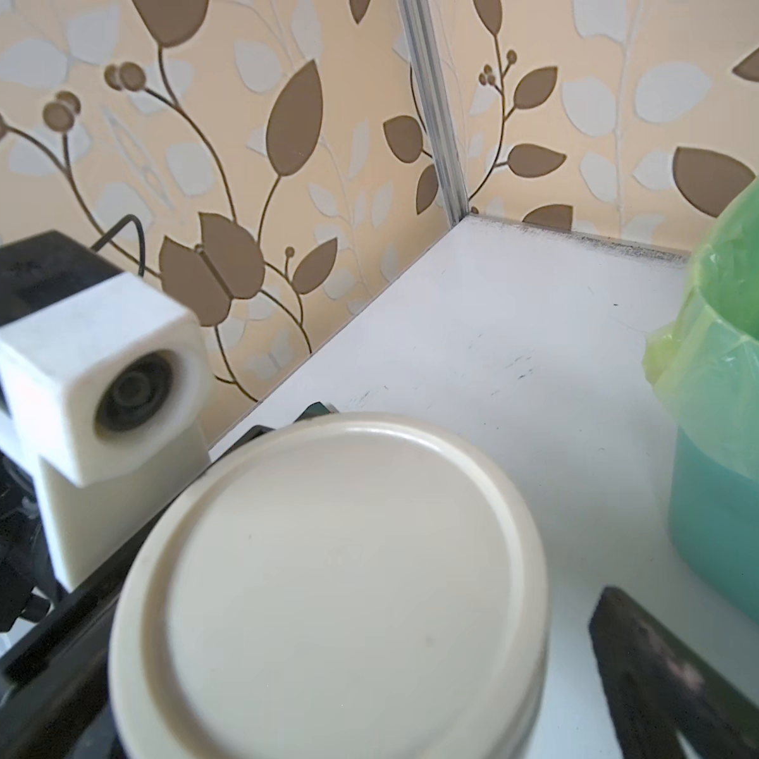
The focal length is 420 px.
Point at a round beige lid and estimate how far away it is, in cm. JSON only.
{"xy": [333, 604], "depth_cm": 7.7}
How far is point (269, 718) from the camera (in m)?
0.066
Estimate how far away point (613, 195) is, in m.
0.629
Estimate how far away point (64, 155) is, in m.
0.483
